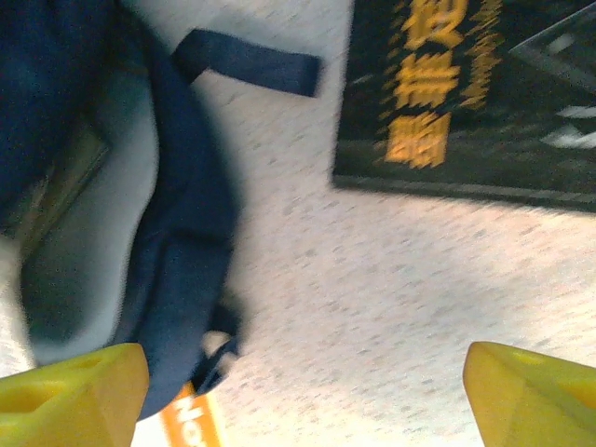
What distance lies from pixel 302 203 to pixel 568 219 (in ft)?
0.47

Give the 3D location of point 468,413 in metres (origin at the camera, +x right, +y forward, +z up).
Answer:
(0.088, 0.187, -0.096)

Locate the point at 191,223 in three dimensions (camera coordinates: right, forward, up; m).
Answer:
(-0.066, 0.223, 0.003)

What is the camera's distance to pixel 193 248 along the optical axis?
0.22 meters

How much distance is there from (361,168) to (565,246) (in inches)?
4.10

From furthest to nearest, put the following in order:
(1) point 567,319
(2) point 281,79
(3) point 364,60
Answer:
1. (2) point 281,79
2. (3) point 364,60
3. (1) point 567,319

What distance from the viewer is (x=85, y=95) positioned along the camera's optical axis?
0.789 ft

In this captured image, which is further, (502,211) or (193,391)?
(193,391)

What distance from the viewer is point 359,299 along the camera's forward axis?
217mm

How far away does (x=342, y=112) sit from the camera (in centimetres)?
20.6

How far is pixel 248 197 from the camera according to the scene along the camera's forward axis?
0.848ft

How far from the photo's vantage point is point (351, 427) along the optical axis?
0.714ft

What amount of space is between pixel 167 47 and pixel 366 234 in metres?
0.23

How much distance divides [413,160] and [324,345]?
123 mm

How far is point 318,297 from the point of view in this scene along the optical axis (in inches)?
9.07

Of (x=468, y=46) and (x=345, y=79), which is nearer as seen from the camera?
(x=468, y=46)

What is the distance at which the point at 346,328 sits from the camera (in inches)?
8.69
